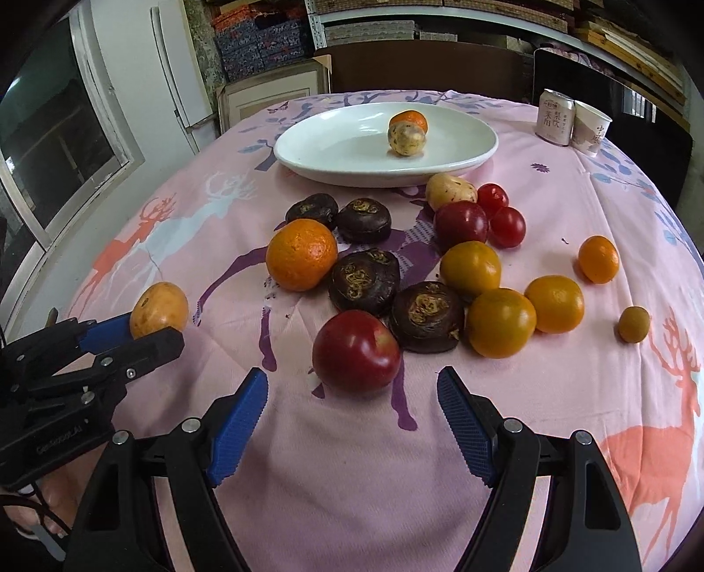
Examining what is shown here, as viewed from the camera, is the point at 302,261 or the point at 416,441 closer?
the point at 416,441

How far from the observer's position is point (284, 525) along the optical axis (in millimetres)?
96

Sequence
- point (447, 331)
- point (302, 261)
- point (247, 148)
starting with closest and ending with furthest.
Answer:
1. point (447, 331)
2. point (302, 261)
3. point (247, 148)

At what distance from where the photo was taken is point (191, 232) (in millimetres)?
244

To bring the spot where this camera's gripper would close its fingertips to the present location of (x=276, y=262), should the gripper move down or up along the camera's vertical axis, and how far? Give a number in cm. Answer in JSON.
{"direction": "up", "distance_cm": 5.9}

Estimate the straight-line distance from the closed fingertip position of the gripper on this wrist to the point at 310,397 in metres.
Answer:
0.030

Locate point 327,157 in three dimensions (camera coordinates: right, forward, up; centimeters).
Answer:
(-3.1, 28.5, 16.7)

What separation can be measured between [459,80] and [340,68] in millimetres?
510

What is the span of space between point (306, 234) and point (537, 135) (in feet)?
1.422

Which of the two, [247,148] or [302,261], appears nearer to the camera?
[302,261]

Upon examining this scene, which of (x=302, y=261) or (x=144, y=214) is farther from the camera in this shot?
(x=144, y=214)

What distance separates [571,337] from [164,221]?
1.390 ft

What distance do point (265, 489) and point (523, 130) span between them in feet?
1.792

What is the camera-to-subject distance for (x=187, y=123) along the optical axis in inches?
38.55

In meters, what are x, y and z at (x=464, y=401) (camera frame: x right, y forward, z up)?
(0.039, 0.086, -0.036)

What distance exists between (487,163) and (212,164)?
39.1cm

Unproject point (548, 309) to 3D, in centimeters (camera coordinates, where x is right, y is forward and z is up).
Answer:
(10.9, 12.3, -0.5)

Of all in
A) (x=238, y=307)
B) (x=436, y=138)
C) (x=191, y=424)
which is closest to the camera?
(x=191, y=424)

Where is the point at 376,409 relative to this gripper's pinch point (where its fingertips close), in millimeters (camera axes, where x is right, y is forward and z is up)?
(11, 0, -19)

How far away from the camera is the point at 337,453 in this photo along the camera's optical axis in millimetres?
118

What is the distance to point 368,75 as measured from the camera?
863 millimetres

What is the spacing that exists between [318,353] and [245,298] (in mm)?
91

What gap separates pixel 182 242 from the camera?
0.779ft

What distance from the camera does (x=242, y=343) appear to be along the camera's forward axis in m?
0.163

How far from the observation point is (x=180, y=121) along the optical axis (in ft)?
3.056

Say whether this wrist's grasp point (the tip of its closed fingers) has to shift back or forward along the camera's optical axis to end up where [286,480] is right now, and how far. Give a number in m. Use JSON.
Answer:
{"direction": "back", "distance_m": 0.019}

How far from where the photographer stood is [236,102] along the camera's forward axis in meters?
1.022
